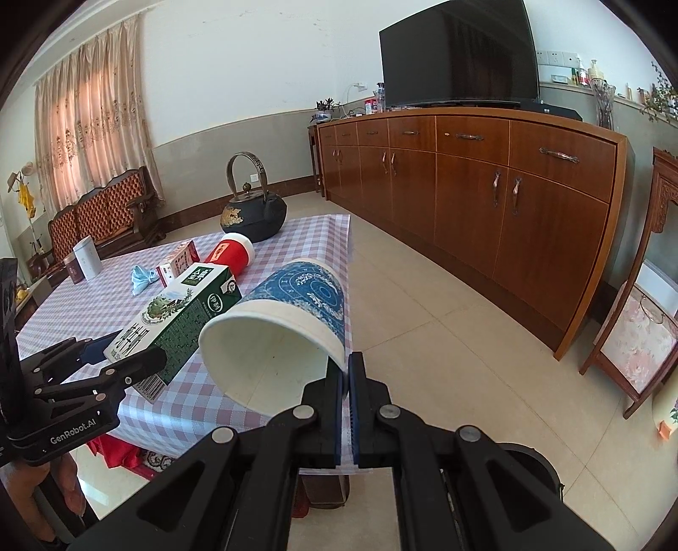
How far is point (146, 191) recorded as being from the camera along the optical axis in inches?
76.82

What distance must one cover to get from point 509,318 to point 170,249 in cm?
119.9

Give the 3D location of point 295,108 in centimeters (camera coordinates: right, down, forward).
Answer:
(-50.3, -198.0, 226.8)

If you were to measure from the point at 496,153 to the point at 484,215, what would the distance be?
252 millimetres

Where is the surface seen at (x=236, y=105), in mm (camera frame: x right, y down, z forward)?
(-1096, -1942, 2024)

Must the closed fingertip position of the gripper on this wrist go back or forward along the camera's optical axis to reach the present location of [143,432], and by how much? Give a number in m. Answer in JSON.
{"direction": "forward", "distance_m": 0.073}

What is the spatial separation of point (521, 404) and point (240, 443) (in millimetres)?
813

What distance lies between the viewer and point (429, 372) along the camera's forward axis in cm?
74.4

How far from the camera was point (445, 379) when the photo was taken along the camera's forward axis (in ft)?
2.330

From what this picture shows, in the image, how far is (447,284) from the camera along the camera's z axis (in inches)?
43.70

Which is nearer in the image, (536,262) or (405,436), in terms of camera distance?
(405,436)

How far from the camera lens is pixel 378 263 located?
132.1cm

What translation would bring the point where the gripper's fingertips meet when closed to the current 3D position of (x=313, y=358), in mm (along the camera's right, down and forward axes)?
(-18, 2, 19)

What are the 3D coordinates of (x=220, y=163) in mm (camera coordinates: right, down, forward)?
(-1285, -1358, 2293)

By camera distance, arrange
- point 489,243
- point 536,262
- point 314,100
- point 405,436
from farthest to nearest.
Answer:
1. point 314,100
2. point 489,243
3. point 536,262
4. point 405,436

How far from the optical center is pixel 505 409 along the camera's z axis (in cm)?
58.4

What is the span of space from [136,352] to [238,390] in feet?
0.288

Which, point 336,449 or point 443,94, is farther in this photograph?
point 443,94

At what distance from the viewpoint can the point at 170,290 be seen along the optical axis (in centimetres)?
19.1

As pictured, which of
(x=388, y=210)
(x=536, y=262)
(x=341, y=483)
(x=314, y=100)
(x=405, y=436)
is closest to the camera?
(x=405, y=436)

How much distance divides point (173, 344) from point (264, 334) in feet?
0.260

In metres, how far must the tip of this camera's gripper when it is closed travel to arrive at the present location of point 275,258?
0.351

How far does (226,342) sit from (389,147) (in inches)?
56.43

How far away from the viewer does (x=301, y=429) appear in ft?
0.233

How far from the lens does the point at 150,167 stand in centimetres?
192.8

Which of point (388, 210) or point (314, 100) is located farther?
point (314, 100)

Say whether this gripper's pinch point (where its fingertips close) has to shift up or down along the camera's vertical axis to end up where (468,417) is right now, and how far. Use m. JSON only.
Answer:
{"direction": "down", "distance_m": 0.306}
